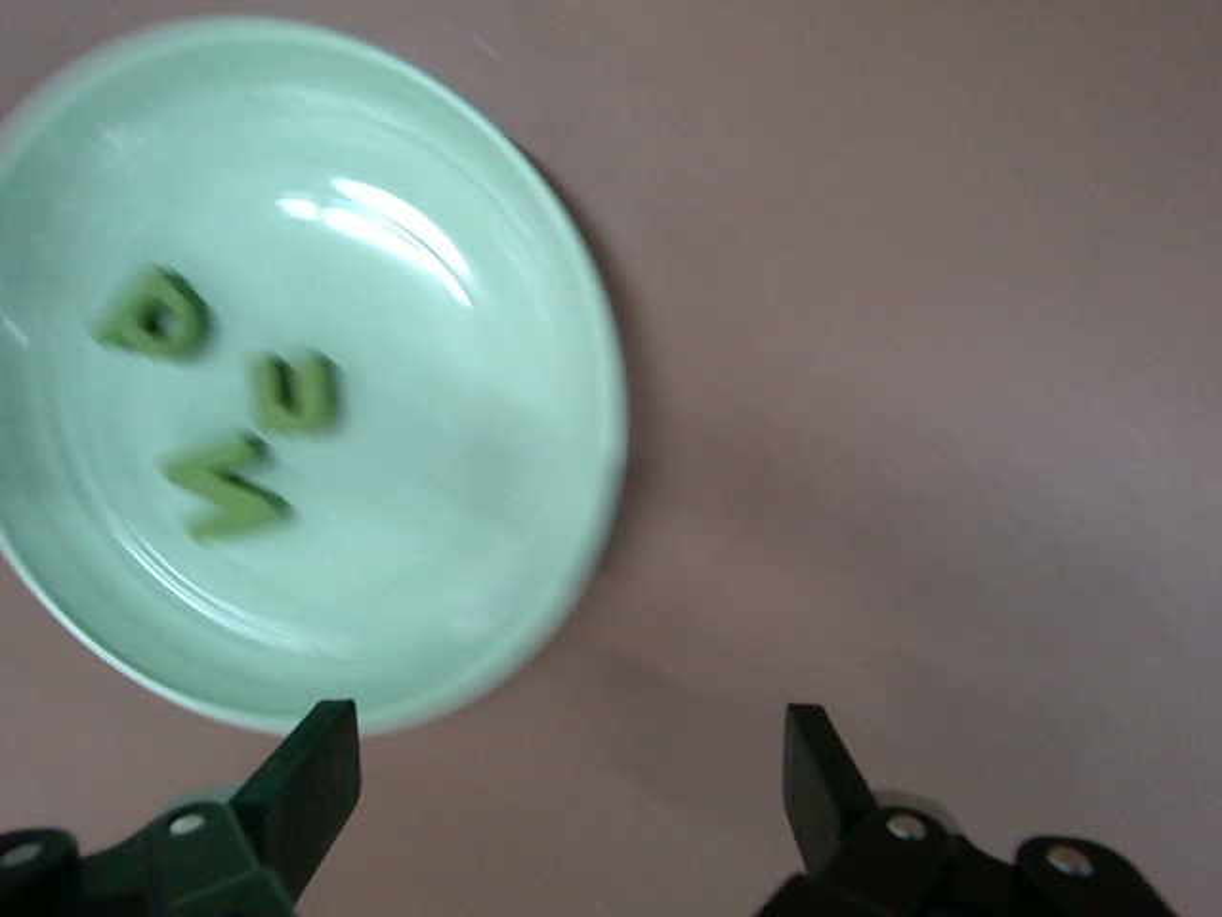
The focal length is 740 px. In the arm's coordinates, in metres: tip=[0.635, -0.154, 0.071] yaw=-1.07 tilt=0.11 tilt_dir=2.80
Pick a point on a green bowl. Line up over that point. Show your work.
Green bowl: at (556, 287)
Going straight down, the gripper lands at: (603, 623)
Gap right in the image ≈ -0.008 m
Gap up in the image ≈ 0.104 m
Image right, in the arm's axes = (cos(yaw), sin(yaw)) = (cos(-1.07), sin(-1.07)) = (0.480, -0.877)
Image up, in the arm's axes = (-sin(yaw), cos(yaw)) = (0.877, 0.480)
Move = gap right × image right + gap up × image up = -0.008 × (0.480, -0.877) + 0.104 × (0.877, 0.480) = (0.087, 0.057) m
New position = tip + move = (0.635, -0.154) + (0.087, 0.057) = (0.722, -0.097) m
Distance to move = √(0.087² + 0.057²) = 0.104 m
Already lined up (within 0.02 m)? 0.104 ≥ 0.02, so no
